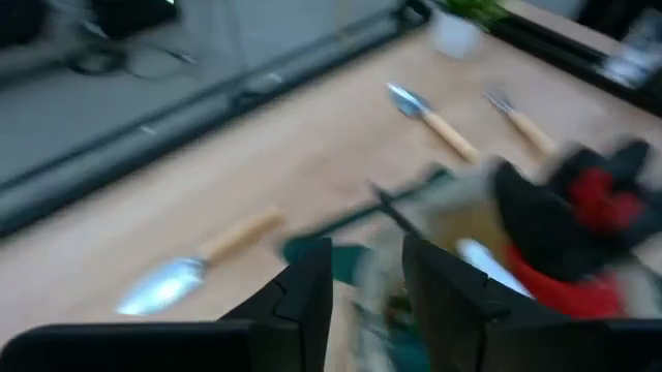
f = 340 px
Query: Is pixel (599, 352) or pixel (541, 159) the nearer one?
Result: Pixel (599, 352).
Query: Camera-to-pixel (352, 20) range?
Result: 2319 millimetres.
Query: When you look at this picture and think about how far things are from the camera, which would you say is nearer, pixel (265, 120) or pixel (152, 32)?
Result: Pixel (265, 120).
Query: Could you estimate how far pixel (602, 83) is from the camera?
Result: 533 millimetres.
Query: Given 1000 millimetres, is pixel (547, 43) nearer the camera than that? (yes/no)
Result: Yes.
